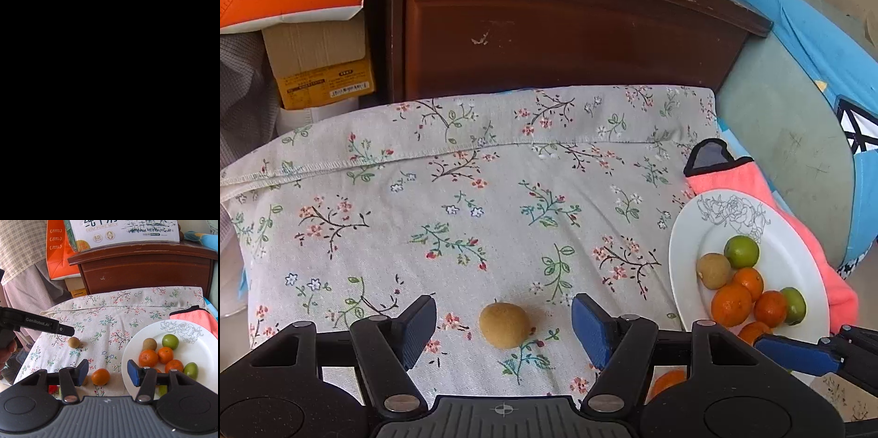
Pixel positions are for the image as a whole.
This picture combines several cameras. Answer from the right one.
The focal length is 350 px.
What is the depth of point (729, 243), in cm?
24.8
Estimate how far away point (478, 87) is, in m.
0.311
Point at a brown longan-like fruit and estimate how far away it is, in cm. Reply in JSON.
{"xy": [503, 325], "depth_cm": 18.6}
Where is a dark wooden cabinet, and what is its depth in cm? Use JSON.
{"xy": [565, 32], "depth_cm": 28.4}
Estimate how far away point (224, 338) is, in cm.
41.7
